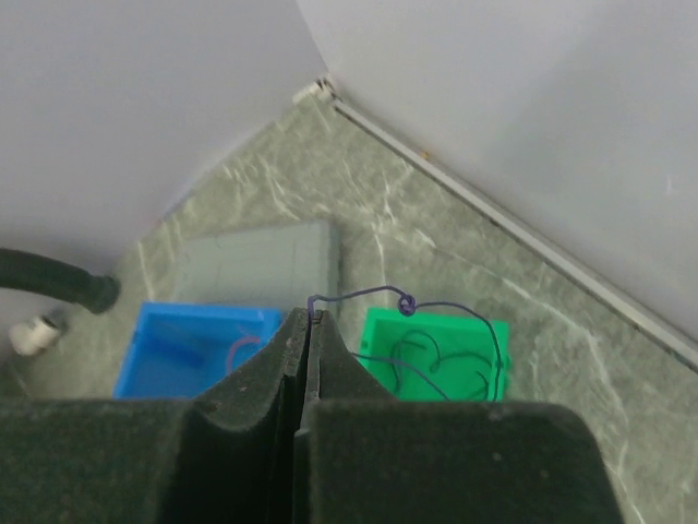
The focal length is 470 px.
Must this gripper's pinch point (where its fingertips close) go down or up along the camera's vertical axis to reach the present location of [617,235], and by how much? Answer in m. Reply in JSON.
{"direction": "up", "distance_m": 0.042}

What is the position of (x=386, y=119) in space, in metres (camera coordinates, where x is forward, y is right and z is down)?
(0.640, 0.050, -0.192)

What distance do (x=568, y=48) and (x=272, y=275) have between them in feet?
1.105

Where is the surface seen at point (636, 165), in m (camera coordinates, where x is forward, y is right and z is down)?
(0.342, 0.204, -0.069)

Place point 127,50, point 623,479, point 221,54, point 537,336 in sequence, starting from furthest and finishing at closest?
1. point 221,54
2. point 127,50
3. point 537,336
4. point 623,479

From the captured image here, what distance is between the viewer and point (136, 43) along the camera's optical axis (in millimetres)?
499

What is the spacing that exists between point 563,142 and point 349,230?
252 millimetres

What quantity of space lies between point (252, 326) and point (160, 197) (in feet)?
1.025

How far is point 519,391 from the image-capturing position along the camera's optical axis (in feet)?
1.430

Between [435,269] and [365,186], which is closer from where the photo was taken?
[435,269]

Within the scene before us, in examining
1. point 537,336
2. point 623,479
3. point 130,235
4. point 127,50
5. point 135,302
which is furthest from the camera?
point 130,235

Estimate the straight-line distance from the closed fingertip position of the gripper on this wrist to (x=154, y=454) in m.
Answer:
0.119

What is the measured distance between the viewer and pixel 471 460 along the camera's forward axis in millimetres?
31

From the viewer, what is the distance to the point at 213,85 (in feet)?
1.938

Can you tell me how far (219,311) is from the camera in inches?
16.89

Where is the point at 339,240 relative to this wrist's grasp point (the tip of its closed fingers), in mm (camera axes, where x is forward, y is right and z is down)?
(410, 1, -43)

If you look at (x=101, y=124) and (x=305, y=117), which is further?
(x=305, y=117)

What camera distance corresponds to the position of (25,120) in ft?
1.572

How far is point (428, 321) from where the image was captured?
403mm

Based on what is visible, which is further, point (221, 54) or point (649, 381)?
point (221, 54)

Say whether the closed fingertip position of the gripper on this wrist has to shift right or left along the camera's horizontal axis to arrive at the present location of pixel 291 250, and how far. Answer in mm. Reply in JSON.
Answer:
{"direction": "left", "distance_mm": 51}

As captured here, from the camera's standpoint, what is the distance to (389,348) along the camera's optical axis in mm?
460

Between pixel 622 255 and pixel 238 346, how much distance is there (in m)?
0.390

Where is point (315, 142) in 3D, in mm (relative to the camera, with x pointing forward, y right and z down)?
(636, -45, -161)

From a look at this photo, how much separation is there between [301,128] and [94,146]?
0.870ft

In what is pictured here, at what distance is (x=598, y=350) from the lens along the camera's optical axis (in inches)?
16.98

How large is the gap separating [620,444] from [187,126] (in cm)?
58.2
